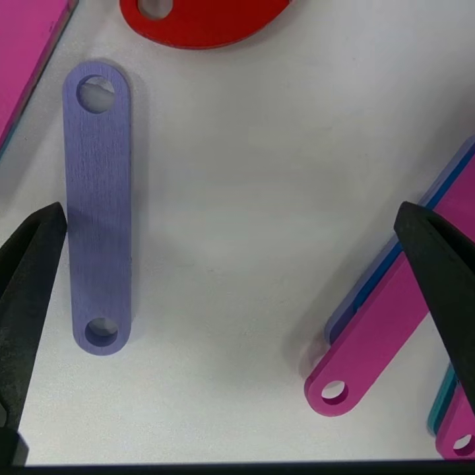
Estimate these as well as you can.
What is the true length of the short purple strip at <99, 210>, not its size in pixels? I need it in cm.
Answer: It measures roughly 8.9 cm.
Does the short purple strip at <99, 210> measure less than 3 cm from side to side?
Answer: Yes
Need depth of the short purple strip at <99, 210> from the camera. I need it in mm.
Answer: Roughly 126 mm from the viewpoint.
